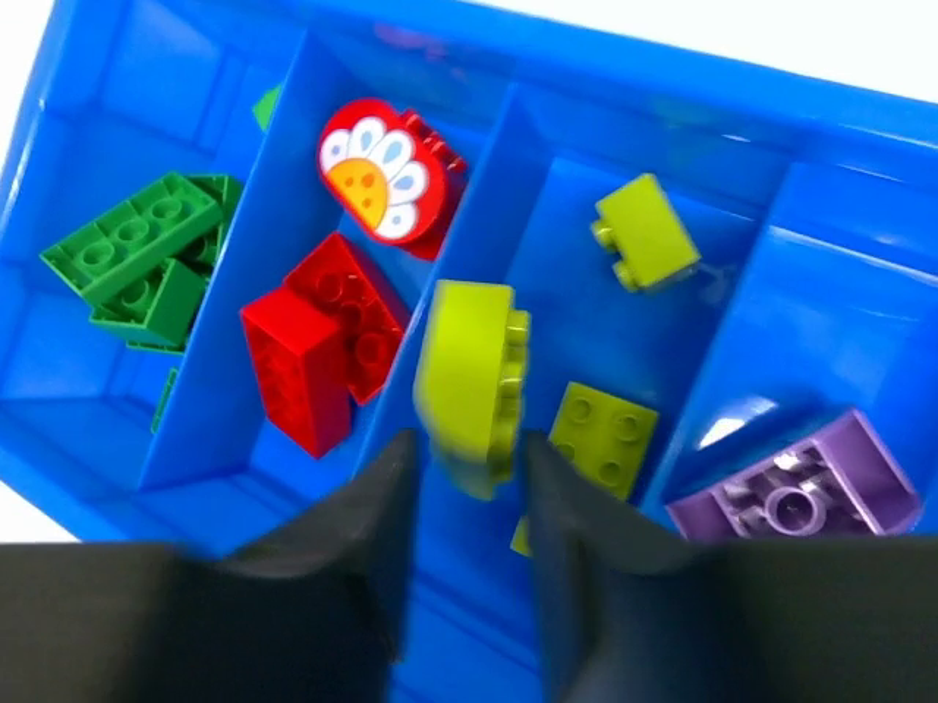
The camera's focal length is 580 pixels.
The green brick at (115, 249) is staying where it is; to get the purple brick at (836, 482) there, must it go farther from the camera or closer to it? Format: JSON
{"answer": "farther"}

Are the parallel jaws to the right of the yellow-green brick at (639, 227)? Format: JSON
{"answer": false}

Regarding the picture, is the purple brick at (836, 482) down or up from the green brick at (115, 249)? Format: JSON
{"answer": "down"}

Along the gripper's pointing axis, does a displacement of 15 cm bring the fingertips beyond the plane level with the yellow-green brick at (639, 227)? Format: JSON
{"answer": true}

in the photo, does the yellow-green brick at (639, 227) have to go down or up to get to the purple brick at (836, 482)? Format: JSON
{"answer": "down"}

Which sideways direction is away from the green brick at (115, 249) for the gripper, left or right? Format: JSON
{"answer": "right"}

